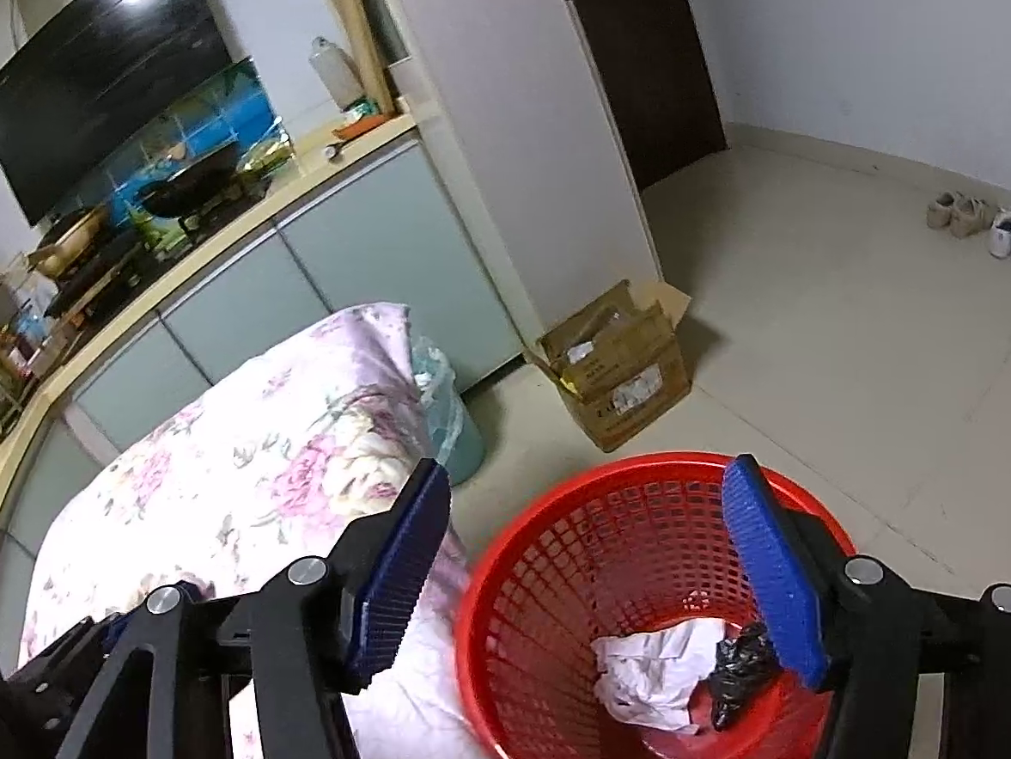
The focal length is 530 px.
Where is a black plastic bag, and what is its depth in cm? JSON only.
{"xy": [746, 663], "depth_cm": 31.0}
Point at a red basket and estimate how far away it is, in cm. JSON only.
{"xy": [622, 551], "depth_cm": 33.2}
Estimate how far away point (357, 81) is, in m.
1.319
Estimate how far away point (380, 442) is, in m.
0.384
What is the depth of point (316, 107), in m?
1.388
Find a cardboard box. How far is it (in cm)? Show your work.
Location: (617, 364)
Endpoints: (564, 403), (684, 313)
Size in the image = √((684 − 564)² + (403 − 313)²) = 150 px
Physical size ≈ 32.2 cm
Depth = focal length × physical size / size in the image = 530 × 32.2 / 150 = 113.8 cm
